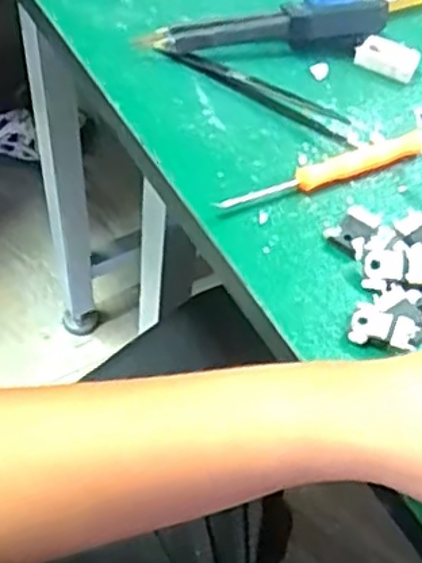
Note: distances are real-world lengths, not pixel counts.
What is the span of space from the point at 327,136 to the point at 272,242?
8.7 centimetres

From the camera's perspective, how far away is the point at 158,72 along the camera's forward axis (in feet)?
1.452

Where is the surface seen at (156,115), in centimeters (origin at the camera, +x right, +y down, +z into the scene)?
(-2.9, -8.7, 42.8)

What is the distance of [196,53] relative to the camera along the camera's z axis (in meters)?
0.448

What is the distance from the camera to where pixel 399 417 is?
0.247m

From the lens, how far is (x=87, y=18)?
471 mm

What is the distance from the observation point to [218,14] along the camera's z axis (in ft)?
1.526

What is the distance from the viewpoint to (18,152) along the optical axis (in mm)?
1432

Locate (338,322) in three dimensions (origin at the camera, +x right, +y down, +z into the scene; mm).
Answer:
(59, 20, 352)

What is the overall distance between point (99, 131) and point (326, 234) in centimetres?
120.7

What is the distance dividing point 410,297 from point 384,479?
13.2 centimetres

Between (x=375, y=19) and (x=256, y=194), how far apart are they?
146mm

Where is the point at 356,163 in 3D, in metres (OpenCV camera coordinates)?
(0.076, -0.060, 0.406)

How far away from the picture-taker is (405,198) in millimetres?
411

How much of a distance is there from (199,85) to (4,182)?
1063mm

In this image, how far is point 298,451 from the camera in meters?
0.252

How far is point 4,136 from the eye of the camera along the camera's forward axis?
4.614 ft
